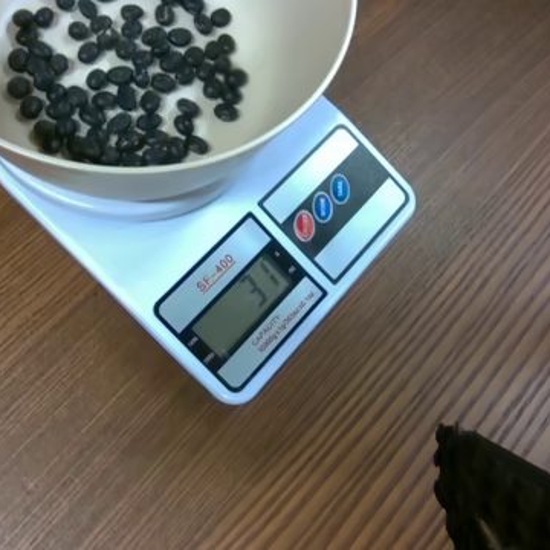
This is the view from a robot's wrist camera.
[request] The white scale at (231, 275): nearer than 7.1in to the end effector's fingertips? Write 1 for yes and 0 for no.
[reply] 1
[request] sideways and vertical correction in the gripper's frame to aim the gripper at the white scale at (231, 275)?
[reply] 0.3in right, 1.2in down
